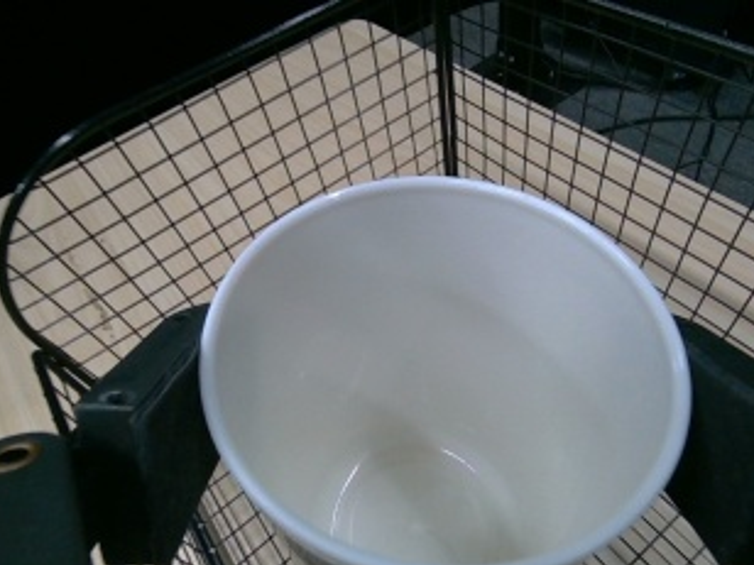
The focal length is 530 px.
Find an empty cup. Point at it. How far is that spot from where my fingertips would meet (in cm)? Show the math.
Where the fingertips would meet: pixel (413, 324), depth: about 11.2 cm
Empty cup: pixel (441, 377), depth: about 12.4 cm
Forward = object depth - fingertip depth = 12.4 - 11.2 = 1.2 cm
Right of the fingertips: about 0.8 cm
Down from the fingertips: about 1.3 cm
Distance = sqrt(forward^2 + right^2 + down^2) = sqrt(1.2^2 + 0.8^2 + 1.3^2) = 1.9 cm
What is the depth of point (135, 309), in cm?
33.8
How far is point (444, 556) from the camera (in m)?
0.116
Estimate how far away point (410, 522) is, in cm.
12.4
